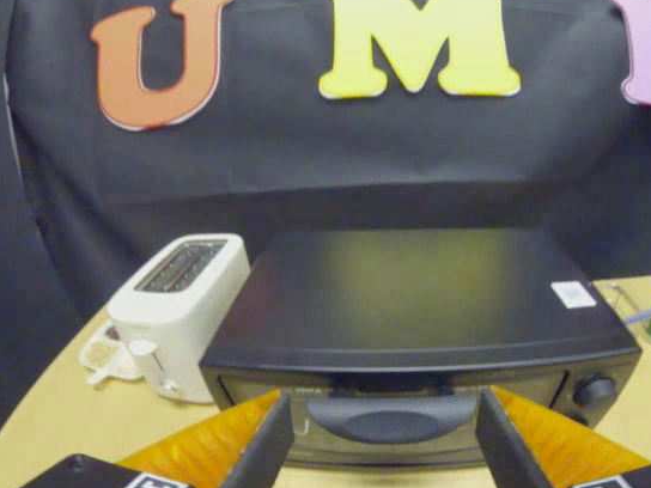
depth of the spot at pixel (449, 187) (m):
0.63
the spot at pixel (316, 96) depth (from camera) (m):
0.61
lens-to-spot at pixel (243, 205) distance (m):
0.68
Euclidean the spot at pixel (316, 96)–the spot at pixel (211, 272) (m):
0.39
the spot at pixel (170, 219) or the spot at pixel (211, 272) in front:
spot at pixel (211, 272)
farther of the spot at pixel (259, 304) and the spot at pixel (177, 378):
spot at pixel (177, 378)
